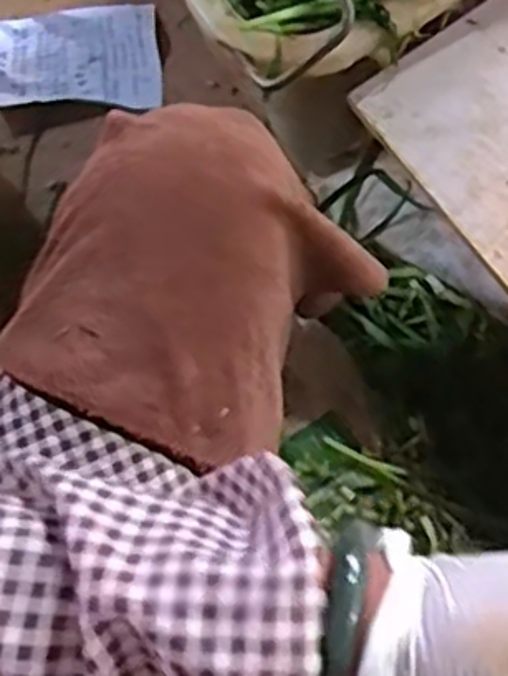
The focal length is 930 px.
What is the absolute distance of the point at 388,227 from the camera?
0.796m

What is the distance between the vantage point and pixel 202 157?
0.469 meters

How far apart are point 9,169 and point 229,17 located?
0.468 meters

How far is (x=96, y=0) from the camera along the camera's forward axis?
1.054 meters

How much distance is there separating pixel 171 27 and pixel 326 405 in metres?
0.524

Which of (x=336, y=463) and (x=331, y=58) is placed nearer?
(x=331, y=58)

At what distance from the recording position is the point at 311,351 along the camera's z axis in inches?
29.38

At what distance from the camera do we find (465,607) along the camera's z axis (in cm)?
33.5

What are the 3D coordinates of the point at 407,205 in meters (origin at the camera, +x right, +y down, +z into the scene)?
(0.130, -0.111, 0.776)

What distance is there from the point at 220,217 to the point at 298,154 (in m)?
0.425

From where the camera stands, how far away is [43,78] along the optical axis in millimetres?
1035

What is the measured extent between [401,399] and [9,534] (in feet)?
1.387

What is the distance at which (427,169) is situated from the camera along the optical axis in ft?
2.057

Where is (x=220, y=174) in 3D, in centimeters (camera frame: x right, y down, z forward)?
(-1.7, -8.3, 46.9)

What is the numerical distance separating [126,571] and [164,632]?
2.4 centimetres

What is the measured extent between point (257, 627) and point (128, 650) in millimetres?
46

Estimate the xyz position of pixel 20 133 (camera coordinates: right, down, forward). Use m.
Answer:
(-0.254, -0.225, 1.018)

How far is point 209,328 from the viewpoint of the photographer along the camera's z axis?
47.0cm

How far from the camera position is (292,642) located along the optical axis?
32.1 cm
